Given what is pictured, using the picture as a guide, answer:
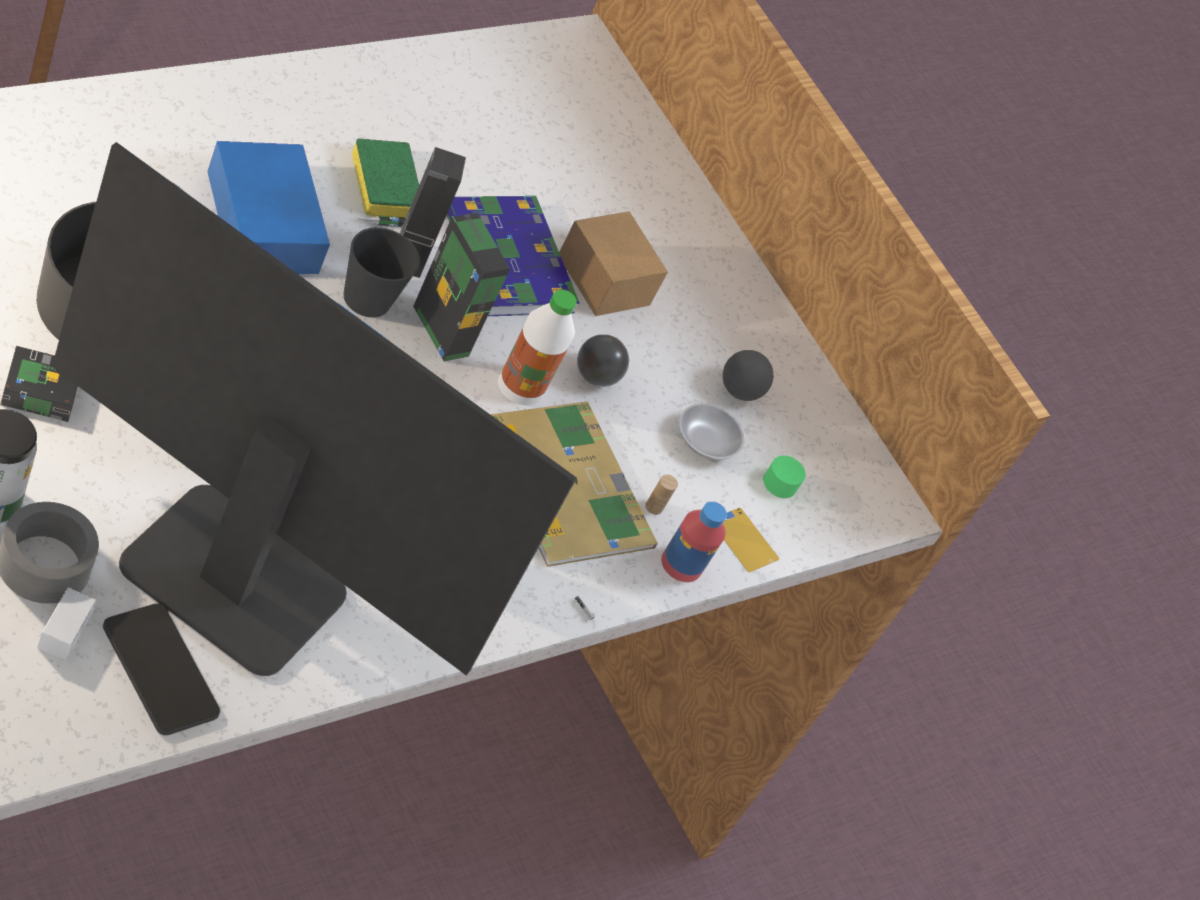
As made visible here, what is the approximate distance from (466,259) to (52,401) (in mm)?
525

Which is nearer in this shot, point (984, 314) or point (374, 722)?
point (374, 722)

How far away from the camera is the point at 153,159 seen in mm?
3064

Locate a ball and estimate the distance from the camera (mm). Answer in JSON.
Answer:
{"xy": [603, 360], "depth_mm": 3036}

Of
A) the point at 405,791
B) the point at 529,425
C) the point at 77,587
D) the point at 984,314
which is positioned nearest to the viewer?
the point at 77,587

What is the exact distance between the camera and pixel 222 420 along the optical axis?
2553mm

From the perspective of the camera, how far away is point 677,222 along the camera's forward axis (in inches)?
130.96

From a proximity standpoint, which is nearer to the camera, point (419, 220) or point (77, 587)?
point (77, 587)

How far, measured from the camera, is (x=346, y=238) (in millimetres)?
3094

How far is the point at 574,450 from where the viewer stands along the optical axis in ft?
9.81

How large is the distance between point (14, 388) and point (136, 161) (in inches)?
17.81

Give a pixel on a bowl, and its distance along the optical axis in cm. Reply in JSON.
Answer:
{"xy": [711, 431], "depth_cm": 310.0}

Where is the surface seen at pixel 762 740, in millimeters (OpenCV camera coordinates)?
(240, 428, 3567)

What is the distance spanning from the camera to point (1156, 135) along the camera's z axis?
5.36 m

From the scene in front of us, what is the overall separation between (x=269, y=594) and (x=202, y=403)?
26.4 centimetres

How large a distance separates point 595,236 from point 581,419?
10.67 inches

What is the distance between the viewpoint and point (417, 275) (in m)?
3.09

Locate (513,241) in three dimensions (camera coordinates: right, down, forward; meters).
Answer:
(-0.113, -0.273, 3.165)

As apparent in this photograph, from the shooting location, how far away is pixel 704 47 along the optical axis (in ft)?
10.98
